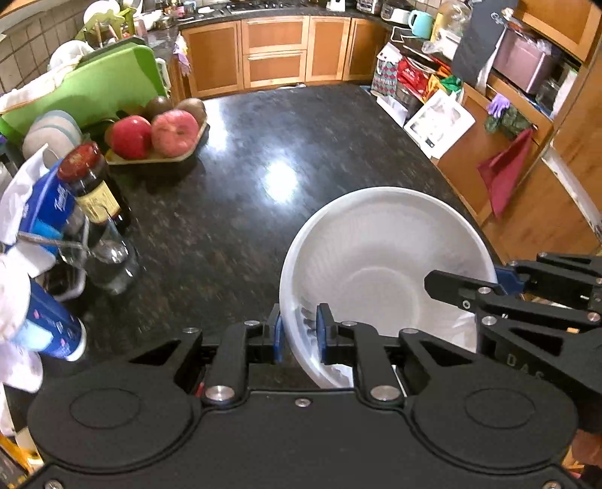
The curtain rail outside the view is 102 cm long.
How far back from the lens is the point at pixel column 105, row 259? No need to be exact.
10 inches

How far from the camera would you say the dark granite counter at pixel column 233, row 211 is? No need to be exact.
14 inches

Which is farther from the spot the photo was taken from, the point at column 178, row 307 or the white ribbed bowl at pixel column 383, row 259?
the point at column 178, row 307

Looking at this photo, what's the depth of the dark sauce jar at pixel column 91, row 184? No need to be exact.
10 inches

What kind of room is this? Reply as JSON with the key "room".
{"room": "kitchen"}

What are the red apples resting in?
The red apples are resting in a shallow tray-like dish on the counter.

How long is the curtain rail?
The curtain rail is 102 cm long.

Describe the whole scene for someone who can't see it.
A black gripper reaches over a dark, shiny, speckled countertop, with a white bowl at its jaws. Fruit, a jar and other household items crowd the left side, with a green rack behind them. Wooden cabinets and more cluttered worktops line the far side and the right.

